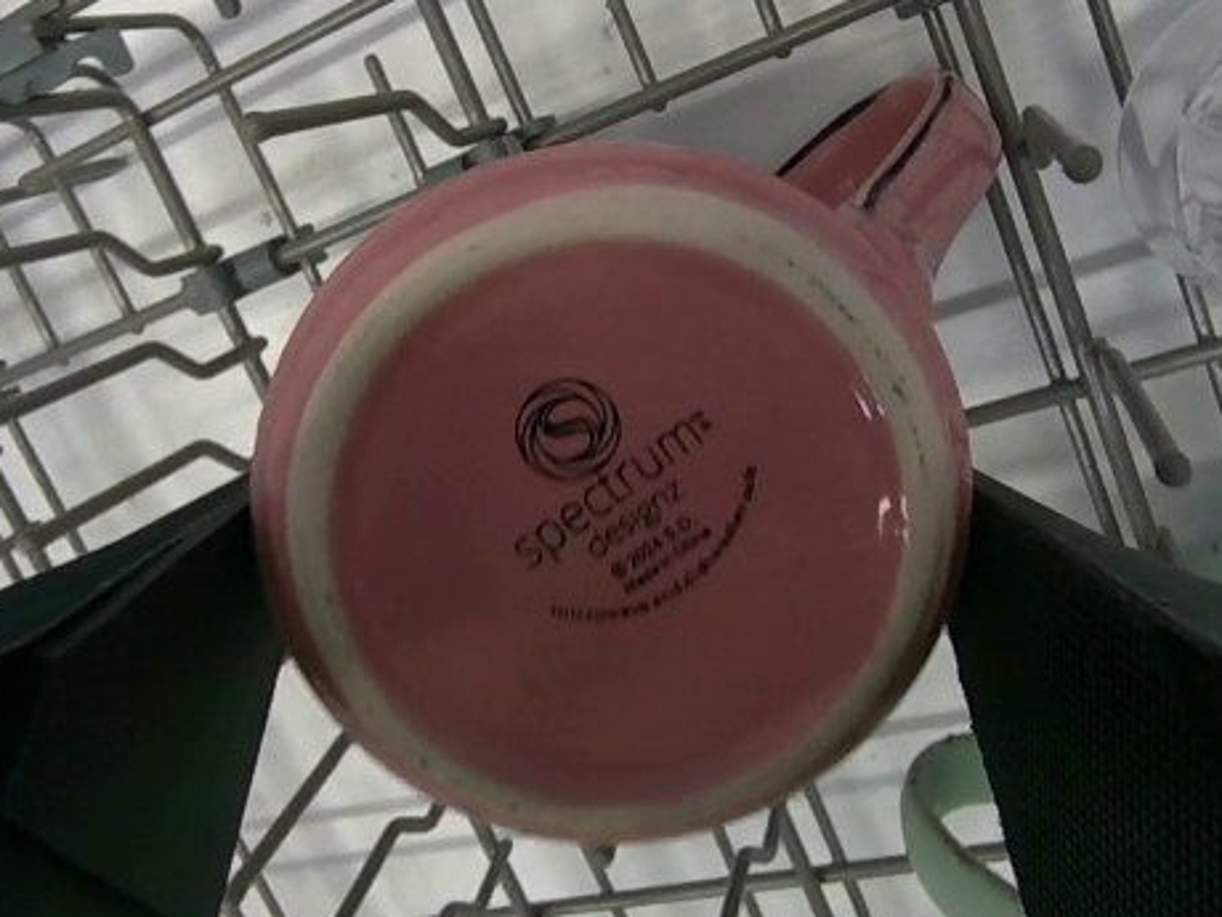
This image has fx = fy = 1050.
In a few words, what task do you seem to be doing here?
loading or unloading a dishwasher
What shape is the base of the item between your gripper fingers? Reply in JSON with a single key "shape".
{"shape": "circle"}
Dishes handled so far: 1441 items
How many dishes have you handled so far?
I have handled 1441 items so far.
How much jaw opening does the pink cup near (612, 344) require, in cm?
8.2 cm
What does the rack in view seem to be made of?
The rack seems to be made of metal wire.
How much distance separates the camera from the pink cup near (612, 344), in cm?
11.8 cm
